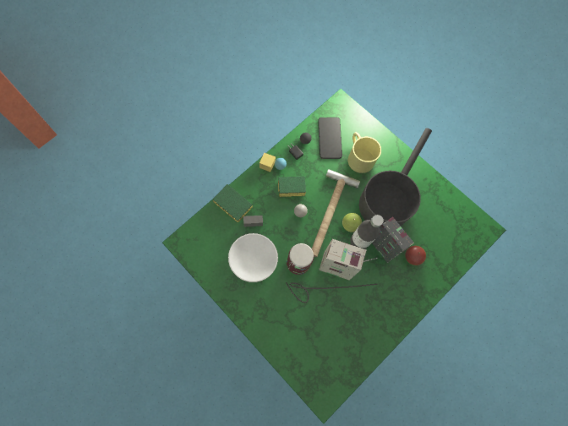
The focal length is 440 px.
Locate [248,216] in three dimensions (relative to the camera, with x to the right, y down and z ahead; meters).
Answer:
(-0.115, 0.012, 1.412)

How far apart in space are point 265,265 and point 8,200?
1.520 metres

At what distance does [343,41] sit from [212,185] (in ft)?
3.621

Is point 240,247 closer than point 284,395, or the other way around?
point 240,247

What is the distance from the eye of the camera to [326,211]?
1446 millimetres

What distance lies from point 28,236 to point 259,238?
1.339 meters

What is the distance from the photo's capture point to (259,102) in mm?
2355

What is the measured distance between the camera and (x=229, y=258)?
137.1cm

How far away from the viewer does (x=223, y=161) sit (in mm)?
2240

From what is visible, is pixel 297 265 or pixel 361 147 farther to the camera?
pixel 361 147

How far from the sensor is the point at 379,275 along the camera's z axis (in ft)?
4.626

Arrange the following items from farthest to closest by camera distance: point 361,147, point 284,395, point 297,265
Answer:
point 284,395 → point 361,147 → point 297,265

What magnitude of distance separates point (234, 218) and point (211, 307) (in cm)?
73.8

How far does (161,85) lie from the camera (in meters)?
2.361

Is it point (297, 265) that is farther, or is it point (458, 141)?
point (458, 141)

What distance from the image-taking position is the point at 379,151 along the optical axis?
4.765ft

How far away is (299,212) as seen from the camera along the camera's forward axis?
1421 millimetres

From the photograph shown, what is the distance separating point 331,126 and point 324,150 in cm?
9.4

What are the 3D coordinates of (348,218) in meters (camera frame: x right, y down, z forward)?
(0.201, 0.017, 1.408)

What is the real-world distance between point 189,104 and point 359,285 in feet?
4.708

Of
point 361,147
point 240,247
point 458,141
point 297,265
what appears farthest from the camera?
point 458,141

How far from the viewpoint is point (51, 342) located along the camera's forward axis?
1.925m

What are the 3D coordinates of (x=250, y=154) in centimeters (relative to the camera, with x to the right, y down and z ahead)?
(-17.1, -29.9, 226.0)
